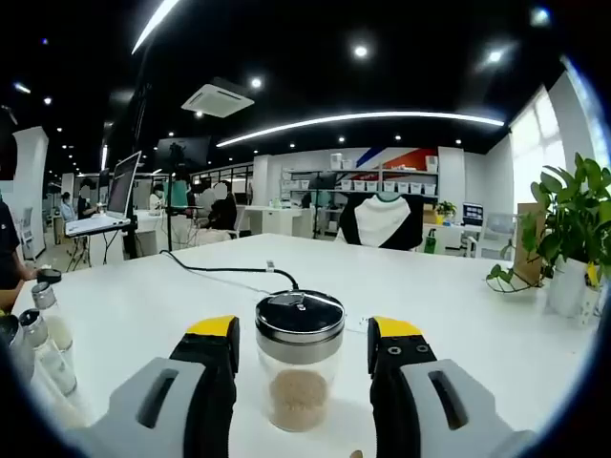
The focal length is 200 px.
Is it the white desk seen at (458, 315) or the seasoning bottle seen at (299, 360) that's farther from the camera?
Of the white desk seen at (458, 315) and the seasoning bottle seen at (299, 360), the one with the larger depth is the white desk.
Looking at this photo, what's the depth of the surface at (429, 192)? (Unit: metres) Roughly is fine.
The image puts the surface at (429, 192) at a depth of 3.9 metres.
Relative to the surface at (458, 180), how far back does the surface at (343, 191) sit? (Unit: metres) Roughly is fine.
The depth of the surface at (343, 191) exceeds that of the surface at (458, 180) by 1.5 metres.
